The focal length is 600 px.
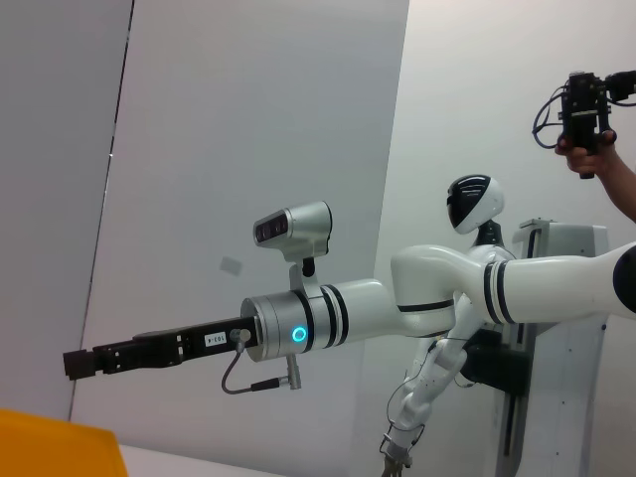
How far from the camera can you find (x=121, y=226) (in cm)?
89.8

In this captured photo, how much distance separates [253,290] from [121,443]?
28.3 cm

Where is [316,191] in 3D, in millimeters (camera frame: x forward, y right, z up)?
(873, 7, 72)

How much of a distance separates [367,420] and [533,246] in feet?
3.444

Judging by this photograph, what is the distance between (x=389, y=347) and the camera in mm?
2594

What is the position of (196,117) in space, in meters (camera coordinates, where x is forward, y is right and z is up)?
(0.897, -0.170, 0.183)

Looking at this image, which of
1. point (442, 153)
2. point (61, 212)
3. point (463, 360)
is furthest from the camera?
point (442, 153)

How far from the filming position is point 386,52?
0.872 metres

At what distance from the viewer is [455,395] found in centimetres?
252.1

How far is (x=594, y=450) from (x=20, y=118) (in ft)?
8.549

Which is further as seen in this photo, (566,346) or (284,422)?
(566,346)

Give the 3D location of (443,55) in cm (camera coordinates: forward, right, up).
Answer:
(260.0, 56.4, 79.6)

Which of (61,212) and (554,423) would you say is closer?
(61,212)

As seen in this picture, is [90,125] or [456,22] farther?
[456,22]

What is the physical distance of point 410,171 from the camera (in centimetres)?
259.7

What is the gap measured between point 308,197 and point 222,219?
0.131m

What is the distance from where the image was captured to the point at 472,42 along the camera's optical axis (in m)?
2.594

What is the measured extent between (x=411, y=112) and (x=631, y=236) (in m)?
1.029

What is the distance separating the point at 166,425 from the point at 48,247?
0.297 meters

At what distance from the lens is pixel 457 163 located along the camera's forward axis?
2.580 metres

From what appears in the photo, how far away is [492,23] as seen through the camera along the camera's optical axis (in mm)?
2594

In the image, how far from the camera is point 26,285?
0.753 metres

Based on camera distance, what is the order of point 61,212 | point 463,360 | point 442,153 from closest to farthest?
point 61,212, point 463,360, point 442,153
